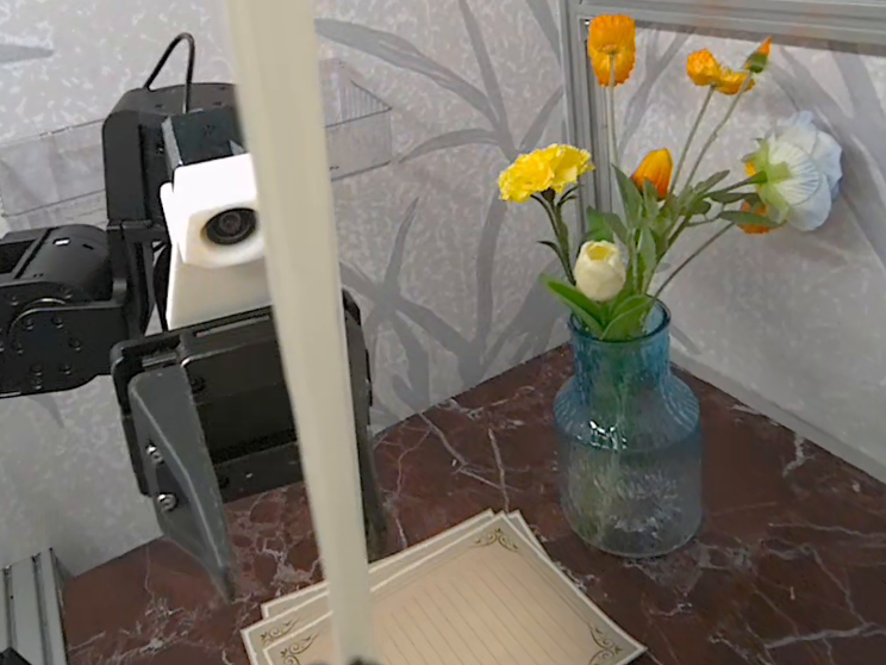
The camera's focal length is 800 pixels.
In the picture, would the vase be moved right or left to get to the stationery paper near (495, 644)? Left.
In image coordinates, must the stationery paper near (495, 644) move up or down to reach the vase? Up.
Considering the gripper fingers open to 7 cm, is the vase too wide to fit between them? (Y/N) Y.
